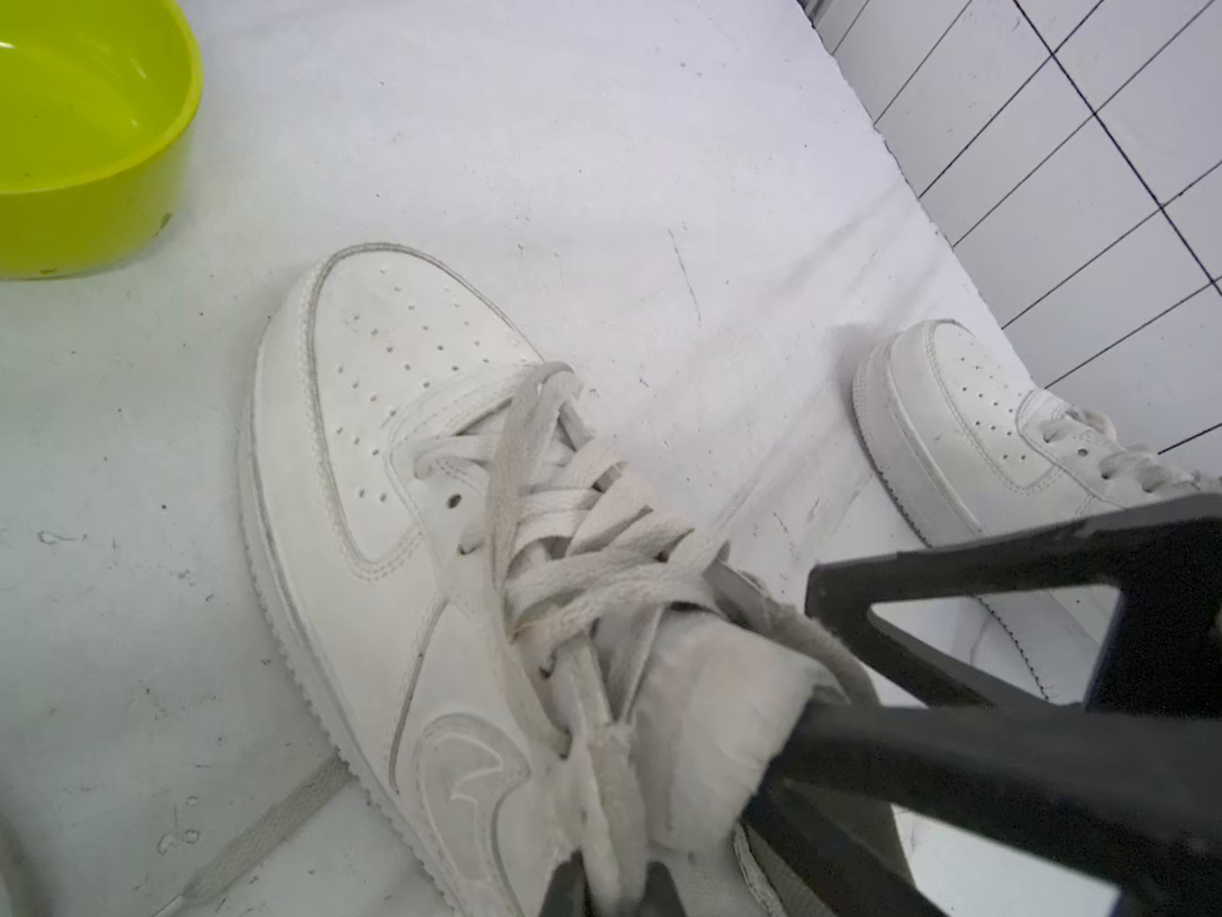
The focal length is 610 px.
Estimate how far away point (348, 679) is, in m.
0.15
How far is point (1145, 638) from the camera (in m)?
0.12
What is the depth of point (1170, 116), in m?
0.41
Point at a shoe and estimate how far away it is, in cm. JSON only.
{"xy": [556, 684], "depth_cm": 10.5}
